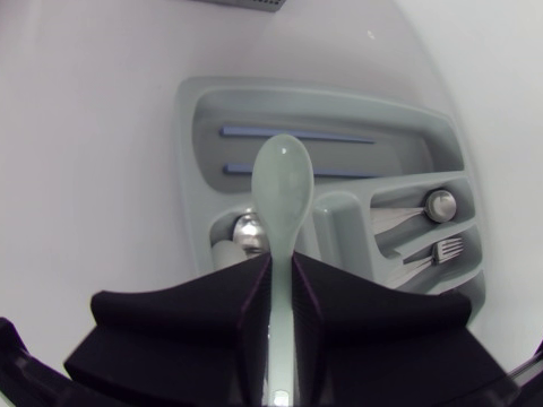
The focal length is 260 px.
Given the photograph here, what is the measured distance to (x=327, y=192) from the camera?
0.557ft

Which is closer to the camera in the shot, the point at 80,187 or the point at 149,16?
the point at 80,187

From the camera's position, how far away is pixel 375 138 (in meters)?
0.274

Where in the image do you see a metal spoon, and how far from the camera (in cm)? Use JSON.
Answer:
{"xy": [248, 232], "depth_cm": 15.6}

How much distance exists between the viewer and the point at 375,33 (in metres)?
0.364

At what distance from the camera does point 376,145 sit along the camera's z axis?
27.3 centimetres

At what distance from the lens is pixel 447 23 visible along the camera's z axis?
0.411 m

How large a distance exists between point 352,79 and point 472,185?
8.75 inches

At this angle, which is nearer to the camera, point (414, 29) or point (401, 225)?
point (401, 225)

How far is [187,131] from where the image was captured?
145 mm

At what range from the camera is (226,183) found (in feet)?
0.601

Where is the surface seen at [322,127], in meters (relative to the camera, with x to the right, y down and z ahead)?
(0.049, -0.073, 0.236)

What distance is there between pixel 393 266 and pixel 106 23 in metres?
0.330

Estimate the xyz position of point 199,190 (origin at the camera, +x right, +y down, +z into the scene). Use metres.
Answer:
(-0.040, -0.007, 0.141)

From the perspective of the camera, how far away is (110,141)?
0.151 m

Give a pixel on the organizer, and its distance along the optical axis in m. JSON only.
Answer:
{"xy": [188, 147], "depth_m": 0.143}

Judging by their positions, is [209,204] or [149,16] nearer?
[209,204]

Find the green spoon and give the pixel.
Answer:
(278, 187)

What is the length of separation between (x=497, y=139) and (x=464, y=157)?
0.277m

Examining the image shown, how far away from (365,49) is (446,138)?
7.23 inches
